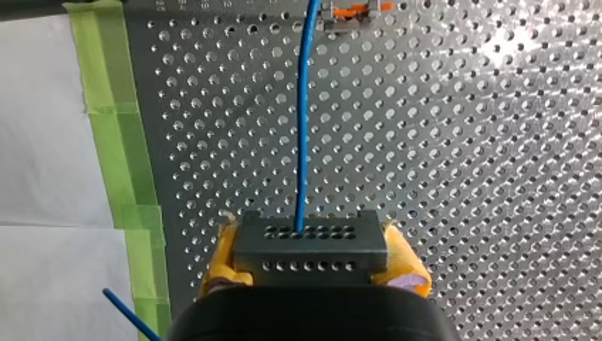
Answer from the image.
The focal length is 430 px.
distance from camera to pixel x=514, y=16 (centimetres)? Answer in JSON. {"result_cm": 36.3}
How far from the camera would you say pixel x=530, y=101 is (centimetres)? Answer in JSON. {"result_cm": 38.4}
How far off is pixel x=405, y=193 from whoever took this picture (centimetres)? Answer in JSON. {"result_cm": 41.6}
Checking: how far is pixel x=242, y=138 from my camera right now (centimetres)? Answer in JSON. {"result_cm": 40.8}
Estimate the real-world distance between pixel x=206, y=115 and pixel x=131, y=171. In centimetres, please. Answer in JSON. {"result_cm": 9.6}
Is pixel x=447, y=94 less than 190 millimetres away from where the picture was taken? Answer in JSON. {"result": false}
